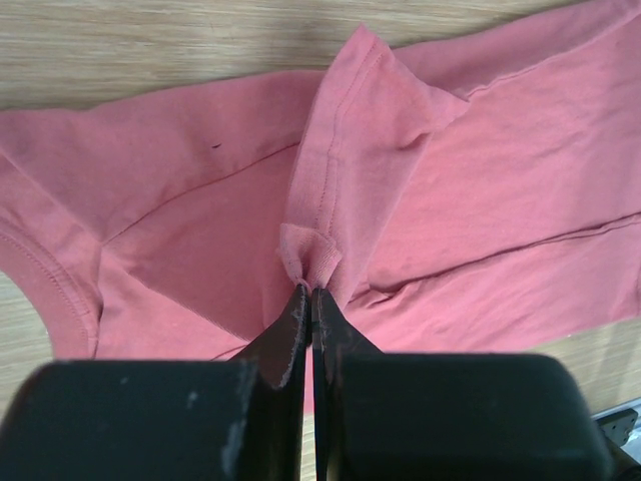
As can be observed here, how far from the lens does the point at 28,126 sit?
0.698 ft

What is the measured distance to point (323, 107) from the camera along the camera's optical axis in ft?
0.707

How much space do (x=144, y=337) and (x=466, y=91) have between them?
0.965 feet

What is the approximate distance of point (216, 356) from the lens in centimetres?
30.6

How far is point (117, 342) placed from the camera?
0.277m

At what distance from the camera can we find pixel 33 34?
0.658 ft

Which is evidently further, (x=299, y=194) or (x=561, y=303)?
(x=561, y=303)

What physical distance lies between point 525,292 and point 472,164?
168 mm

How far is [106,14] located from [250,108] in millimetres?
90

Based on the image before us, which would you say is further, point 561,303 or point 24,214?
point 561,303

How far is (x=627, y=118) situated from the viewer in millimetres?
368

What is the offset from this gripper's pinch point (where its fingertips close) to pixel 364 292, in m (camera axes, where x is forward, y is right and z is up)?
(0.185, 0.040, -0.024)

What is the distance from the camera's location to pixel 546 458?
0.030 m

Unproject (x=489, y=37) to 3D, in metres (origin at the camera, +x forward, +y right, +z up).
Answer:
(0.287, 0.124, 0.151)

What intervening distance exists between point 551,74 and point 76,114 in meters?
0.348

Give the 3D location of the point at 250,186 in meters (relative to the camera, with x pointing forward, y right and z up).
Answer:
(0.273, -0.049, 0.039)

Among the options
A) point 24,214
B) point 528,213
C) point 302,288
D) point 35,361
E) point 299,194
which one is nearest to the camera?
point 302,288

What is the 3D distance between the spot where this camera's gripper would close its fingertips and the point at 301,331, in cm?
5.0

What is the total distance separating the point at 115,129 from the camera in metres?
0.228

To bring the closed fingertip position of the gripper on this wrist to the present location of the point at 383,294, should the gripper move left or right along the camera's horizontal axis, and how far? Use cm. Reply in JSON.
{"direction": "right", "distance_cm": 5.6}

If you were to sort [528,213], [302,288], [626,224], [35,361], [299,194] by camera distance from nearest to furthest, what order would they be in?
[302,288], [299,194], [35,361], [528,213], [626,224]

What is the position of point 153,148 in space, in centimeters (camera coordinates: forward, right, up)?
(24.0, -10.3, 5.7)

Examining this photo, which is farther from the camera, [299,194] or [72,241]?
[72,241]

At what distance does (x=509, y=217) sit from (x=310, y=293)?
0.292m

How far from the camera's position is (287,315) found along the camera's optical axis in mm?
108

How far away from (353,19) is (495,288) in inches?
11.05

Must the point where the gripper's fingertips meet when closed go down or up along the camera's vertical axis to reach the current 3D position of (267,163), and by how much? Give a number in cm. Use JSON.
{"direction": "up", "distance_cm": 7.3}
